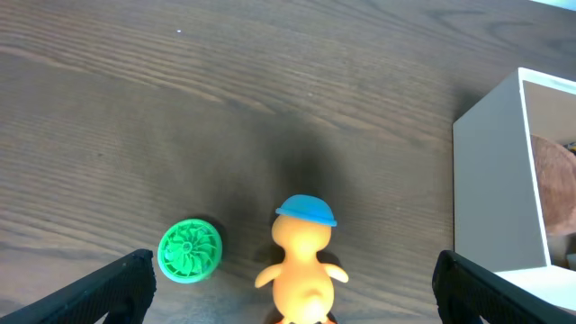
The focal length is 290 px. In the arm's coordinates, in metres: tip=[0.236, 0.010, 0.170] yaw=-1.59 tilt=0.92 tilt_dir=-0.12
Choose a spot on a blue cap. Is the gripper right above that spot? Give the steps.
Blue cap: at (304, 207)
Spot straight below the gripper: (260, 291)
Error right in the image: about 0.032 m
Error up in the image: about 0.065 m
Image right, in the arm's axes = (cos(yaw), sin(yaw)) = (cos(-1.59), sin(-1.59)) = (-0.019, -1.000)
Image up, in the arm's axes = (-sin(yaw), cos(yaw)) = (1.000, -0.019)
Move = error right * image right + error up * image up = 0.032 * (-0.019, -1.000) + 0.065 * (1.000, -0.019) = (0.064, -0.033) m
Goal = tip + move = (0.236, 0.010) + (0.064, -0.033) = (0.300, -0.023) m
Length of the move = sqrt(0.064^2 + (-0.033)^2) = 0.072 m
Lined up (within 0.02 m)? 0.072 >= 0.02, so no
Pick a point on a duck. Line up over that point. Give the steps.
Duck: at (302, 287)
Spot straight below the gripper: (260, 291)
Error right in the image: about 0.030 m
Error up in the image: about 0.002 m
Image right, in the arm's axes = (cos(yaw), sin(yaw)) = (cos(-1.59), sin(-1.59)) = (-0.019, -1.000)
Image up, in the arm's axes = (-sin(yaw), cos(yaw)) = (1.000, -0.019)
Move = error right * image right + error up * image up = 0.030 * (-0.019, -1.000) + 0.002 * (1.000, -0.019) = (0.001, -0.030) m
Goal = tip + move = (0.236, 0.010) + (0.001, -0.030) = (0.237, -0.020) m
Length of the move = sqrt(0.001^2 + (-0.030)^2) = 0.030 m
Already lined up (within 0.02 m)? 0.030 >= 0.02, so no
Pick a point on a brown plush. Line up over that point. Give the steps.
Brown plush: at (554, 160)
Spot straight below the gripper: (260, 291)
Error right in the image: about 0.243 m
Error up in the image: about 0.104 m
Image right, in the arm's axes = (cos(yaw), sin(yaw)) = (cos(-1.59), sin(-1.59)) = (-0.019, -1.000)
Image up, in the arm's axes = (-sin(yaw), cos(yaw)) = (1.000, -0.019)
Move = error right * image right + error up * image up = 0.243 * (-0.019, -1.000) + 0.104 * (1.000, -0.019) = (0.099, -0.245) m
Goal = tip + move = (0.236, 0.010) + (0.099, -0.245) = (0.335, -0.235) m
Length of the move = sqrt(0.099^2 + (-0.245)^2) = 0.264 m
Already lined up (within 0.02 m)? 0.264 >= 0.02, so no
